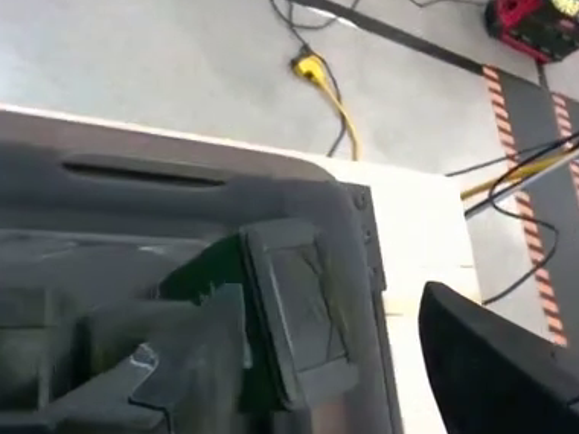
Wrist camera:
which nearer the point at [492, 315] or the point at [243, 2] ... The point at [492, 315]
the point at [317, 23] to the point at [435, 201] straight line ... 156.7 cm
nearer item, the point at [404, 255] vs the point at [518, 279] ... The point at [404, 255]
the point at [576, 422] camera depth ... 5.7 cm
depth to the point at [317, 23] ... 177.3 cm
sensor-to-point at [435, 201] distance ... 36.0 cm
